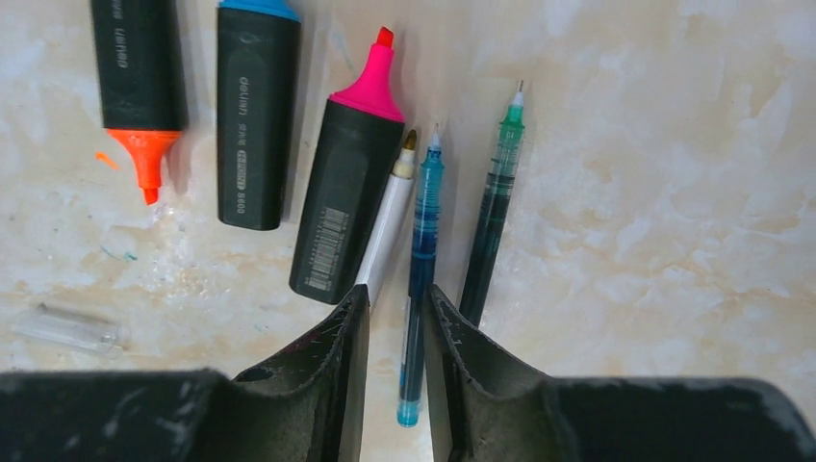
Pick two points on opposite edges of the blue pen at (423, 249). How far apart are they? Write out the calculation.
Physical span ≈ 12.4 cm
Endpoints: (407, 427), (435, 130)
Apparent span = sqrt((435 - 407)^2 + (427 - 130)^2) = 298 px
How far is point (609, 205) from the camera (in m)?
0.152
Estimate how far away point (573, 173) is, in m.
0.150
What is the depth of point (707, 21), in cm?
13.3
